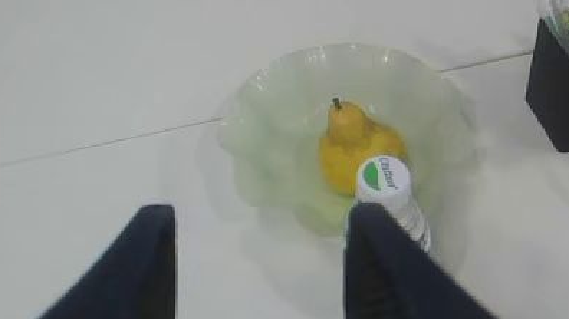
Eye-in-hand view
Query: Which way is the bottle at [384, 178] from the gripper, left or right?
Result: Hmm, right.
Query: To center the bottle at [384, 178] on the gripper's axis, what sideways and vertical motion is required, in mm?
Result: You'd move 76 millimeters right and 136 millimeters down.
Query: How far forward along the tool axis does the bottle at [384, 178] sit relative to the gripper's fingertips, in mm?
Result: 262 millimeters forward.
